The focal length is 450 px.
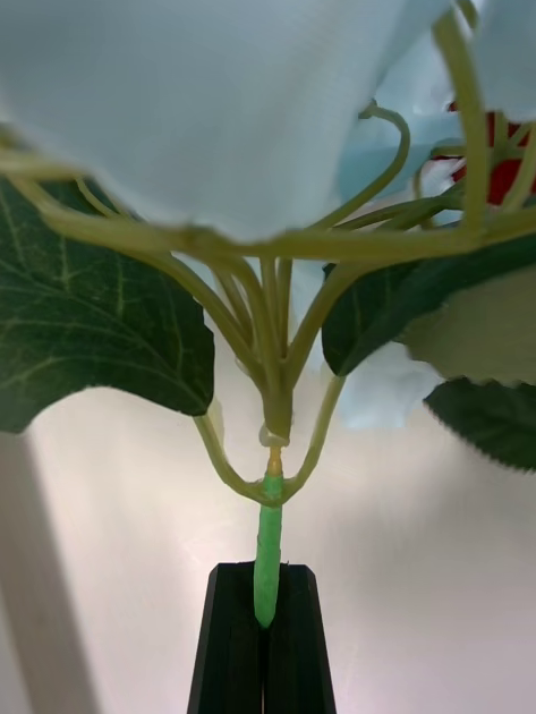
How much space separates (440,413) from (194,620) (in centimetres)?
12.7

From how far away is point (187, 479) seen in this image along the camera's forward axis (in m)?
0.171

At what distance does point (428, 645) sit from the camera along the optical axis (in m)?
0.177

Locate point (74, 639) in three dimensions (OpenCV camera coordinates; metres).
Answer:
(-0.078, 0.115, 0.178)

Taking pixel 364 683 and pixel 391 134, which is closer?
pixel 391 134

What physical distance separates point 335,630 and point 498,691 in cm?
7.1

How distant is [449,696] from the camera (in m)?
0.179

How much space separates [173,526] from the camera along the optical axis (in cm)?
17.3

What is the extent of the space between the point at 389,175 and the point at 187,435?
117 mm

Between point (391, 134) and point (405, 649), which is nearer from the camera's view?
point (391, 134)

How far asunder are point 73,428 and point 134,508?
39 mm

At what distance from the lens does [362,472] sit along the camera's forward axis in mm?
171

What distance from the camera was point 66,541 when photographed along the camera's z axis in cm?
17.4

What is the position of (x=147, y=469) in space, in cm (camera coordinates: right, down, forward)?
(-4.6, 4.4, 17.1)

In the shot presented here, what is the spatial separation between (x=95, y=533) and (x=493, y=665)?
0.168m

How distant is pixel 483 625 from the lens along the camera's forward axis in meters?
0.176

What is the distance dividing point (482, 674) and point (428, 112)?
0.214 m

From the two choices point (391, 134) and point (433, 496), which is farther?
point (433, 496)

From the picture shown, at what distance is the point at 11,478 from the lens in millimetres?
171

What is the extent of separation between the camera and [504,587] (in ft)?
0.574

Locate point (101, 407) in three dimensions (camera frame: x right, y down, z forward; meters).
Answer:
(-0.063, 0.019, 0.169)
